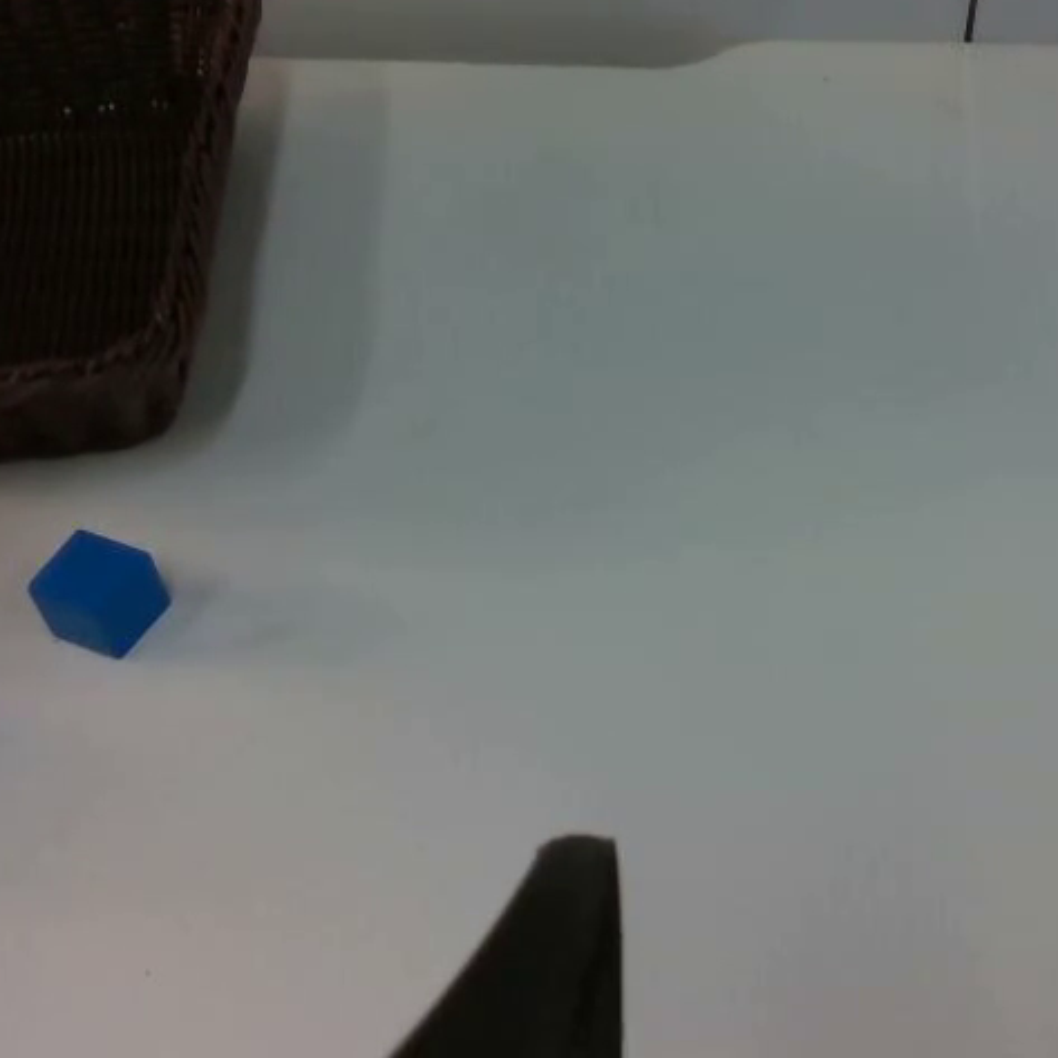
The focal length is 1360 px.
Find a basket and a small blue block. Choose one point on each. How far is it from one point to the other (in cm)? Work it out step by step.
Basket: at (101, 86), depth ≈ 67.0 cm
Small blue block: at (101, 593), depth ≈ 46.2 cm
Gap across the image ≈ 25.8 cm
Depth gap = 67.0 − 46.2 = 20.8 cm
Total distance = √(gap across the image² + depth gap²) = √(25.8² + 20.8²) = 33.1 cm
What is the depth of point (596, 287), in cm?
60.2
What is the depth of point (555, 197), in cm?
64.4
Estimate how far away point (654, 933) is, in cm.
40.8
